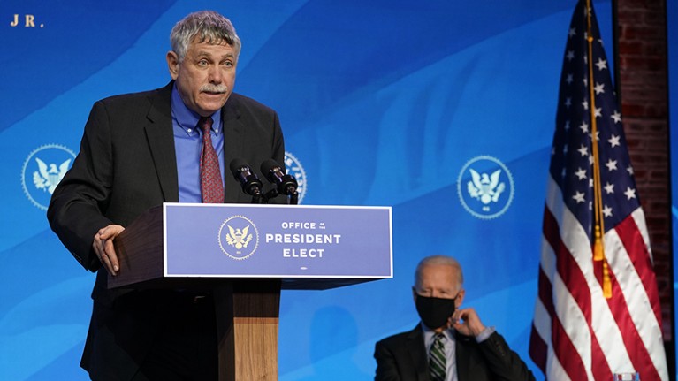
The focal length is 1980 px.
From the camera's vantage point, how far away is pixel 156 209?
399cm

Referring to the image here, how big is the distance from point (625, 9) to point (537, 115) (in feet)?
3.65

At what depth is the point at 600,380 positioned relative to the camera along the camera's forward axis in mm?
10344

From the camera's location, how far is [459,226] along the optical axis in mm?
10875

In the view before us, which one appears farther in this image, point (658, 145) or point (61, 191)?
point (658, 145)

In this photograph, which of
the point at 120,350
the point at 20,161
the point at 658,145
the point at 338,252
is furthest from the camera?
the point at 658,145

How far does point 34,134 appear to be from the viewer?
9.71 metres

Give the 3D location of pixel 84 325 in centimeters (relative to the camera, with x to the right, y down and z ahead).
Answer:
(-124, 66, 968)

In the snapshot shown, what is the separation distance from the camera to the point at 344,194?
34.6 ft

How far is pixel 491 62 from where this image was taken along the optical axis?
11.2 m

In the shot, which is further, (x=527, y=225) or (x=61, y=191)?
(x=527, y=225)

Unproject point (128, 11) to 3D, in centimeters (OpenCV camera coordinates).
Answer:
(-108, -91, 1012)

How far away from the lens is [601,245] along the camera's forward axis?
10477 millimetres

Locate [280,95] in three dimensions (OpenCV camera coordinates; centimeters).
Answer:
(-31, -51, 1048)

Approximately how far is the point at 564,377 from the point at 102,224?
19.5ft

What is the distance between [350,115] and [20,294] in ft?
7.04

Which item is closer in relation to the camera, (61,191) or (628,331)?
(61,191)

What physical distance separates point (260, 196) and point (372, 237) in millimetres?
343

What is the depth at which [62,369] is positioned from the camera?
31.4ft

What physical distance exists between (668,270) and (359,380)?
230 centimetres

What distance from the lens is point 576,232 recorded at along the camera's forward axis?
1051cm

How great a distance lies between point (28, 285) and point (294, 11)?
2187mm

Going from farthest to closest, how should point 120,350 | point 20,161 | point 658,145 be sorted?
point 658,145 → point 20,161 → point 120,350
